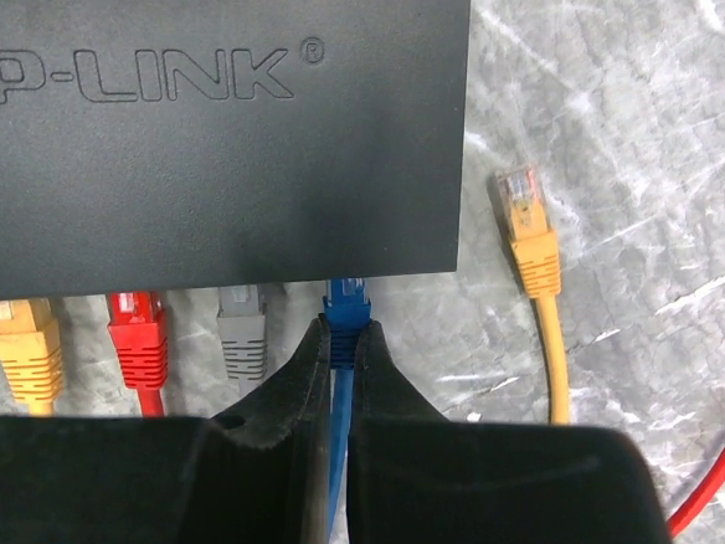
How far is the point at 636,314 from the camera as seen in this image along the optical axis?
0.173m

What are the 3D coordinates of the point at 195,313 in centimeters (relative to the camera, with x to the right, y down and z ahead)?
(-5.1, 1.3, 15.0)

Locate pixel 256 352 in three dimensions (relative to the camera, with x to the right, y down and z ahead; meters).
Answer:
(-0.030, 0.023, 0.138)

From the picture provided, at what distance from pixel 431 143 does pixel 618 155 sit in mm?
74

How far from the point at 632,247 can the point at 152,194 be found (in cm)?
14.9

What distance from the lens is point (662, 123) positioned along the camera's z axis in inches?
5.92

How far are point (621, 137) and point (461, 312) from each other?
0.074 meters

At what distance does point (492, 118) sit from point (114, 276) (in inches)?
4.35

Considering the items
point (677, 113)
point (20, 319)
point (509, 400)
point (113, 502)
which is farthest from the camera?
point (509, 400)

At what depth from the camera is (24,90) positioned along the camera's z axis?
0.328 ft

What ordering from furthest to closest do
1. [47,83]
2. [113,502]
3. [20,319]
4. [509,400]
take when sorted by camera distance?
[509,400] > [20,319] > [47,83] > [113,502]

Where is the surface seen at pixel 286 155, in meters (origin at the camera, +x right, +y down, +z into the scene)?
(-0.018, -0.027, 0.113)

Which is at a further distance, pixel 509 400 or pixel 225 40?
pixel 509 400

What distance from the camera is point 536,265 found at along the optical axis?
147 millimetres

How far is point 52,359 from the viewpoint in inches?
5.27

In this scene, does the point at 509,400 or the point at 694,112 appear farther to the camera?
the point at 509,400

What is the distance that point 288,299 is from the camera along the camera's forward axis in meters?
0.152

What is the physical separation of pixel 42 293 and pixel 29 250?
11mm

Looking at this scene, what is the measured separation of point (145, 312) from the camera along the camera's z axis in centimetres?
12.9

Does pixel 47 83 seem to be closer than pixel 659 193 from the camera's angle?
Yes

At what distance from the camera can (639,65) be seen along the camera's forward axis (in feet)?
0.470

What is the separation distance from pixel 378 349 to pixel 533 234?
2.46 inches

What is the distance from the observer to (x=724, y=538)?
8.77 inches
